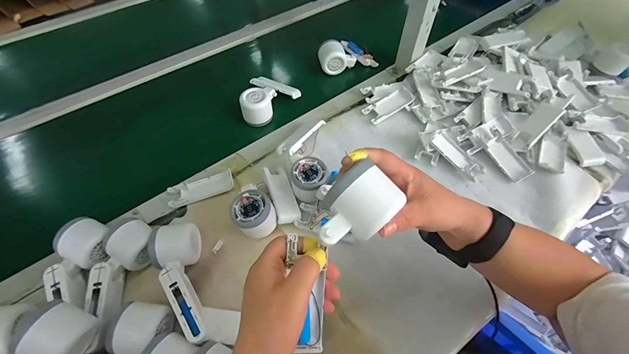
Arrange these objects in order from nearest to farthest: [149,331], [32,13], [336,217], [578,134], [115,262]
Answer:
1. [336,217]
2. [149,331]
3. [115,262]
4. [578,134]
5. [32,13]

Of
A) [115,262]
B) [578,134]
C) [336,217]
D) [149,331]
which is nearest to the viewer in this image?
[336,217]

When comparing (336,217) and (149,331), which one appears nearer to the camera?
(336,217)

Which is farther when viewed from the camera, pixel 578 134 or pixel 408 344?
pixel 578 134

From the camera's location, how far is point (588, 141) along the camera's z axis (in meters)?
0.528

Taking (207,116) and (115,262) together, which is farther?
(207,116)

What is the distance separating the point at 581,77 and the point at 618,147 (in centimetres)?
15.1

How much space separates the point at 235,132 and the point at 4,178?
94.9cm

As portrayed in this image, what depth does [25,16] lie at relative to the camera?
2.441 ft

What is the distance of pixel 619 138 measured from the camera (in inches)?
20.74

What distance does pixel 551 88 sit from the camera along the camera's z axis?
0.562m

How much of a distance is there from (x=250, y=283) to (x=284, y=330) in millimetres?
50

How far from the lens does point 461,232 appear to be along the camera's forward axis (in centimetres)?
32.0

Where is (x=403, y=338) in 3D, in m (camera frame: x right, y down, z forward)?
(0.115, 0.209, 0.386)

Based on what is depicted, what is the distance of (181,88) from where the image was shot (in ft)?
2.077

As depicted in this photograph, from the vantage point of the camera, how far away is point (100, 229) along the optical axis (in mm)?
423

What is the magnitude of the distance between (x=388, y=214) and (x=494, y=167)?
1.155 ft

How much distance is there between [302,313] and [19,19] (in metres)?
1.007

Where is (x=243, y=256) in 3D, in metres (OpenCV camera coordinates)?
(-0.105, 0.117, 0.440)

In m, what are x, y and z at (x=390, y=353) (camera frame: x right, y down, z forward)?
(0.096, 0.222, 0.376)

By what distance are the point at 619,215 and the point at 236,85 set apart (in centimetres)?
82.2

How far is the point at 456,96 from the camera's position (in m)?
0.591

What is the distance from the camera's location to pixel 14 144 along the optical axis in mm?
1729
